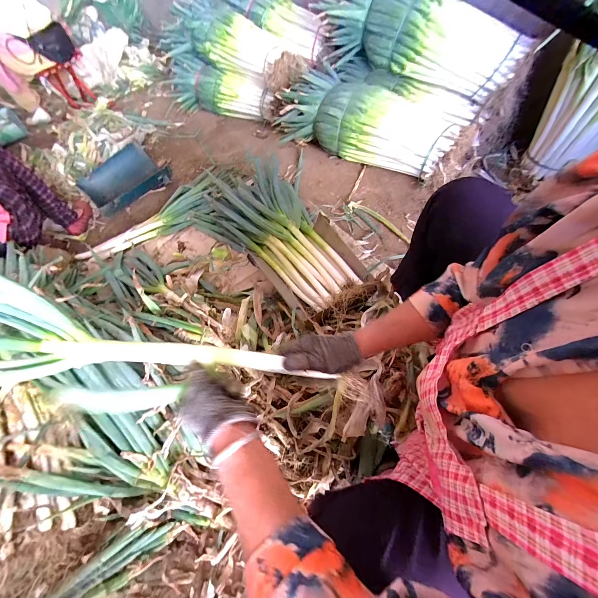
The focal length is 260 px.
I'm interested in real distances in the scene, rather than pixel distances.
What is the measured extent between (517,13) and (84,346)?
1468 millimetres

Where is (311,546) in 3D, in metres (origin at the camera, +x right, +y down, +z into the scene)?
(0.011, 0.225, 0.238)

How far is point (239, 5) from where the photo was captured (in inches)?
57.56

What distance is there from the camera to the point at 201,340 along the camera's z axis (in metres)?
0.754

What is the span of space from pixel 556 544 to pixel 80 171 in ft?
6.335

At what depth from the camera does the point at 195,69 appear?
59.85 inches

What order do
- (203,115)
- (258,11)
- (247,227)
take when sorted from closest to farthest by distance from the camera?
(247,227), (258,11), (203,115)

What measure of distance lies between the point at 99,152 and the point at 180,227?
766 mm

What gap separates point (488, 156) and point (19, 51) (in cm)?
244.8

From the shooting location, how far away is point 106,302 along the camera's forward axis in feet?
3.096

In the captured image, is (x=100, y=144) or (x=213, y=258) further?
(x=100, y=144)

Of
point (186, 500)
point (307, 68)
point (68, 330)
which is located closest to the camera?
point (68, 330)

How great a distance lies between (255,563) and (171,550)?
565 millimetres

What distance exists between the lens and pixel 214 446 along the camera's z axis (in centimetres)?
28.0

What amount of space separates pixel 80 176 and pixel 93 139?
22.8 centimetres

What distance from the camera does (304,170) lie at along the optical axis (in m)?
1.276

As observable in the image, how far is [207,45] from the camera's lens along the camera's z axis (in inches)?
54.11

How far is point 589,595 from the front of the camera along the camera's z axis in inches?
5.14

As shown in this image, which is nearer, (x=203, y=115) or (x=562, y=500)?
(x=562, y=500)

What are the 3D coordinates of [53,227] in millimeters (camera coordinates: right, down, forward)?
(-1129, -330, 1203)

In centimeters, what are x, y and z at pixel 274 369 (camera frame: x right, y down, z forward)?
(-3.5, 10.1, 37.5)

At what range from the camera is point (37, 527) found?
517mm

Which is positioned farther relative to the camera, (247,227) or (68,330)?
(247,227)
